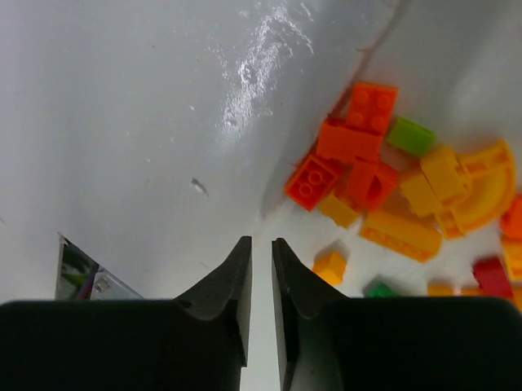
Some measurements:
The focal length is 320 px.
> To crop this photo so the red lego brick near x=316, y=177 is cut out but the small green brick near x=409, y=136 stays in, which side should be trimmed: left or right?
Left
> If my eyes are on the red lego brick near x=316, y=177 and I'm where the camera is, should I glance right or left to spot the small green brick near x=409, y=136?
Right
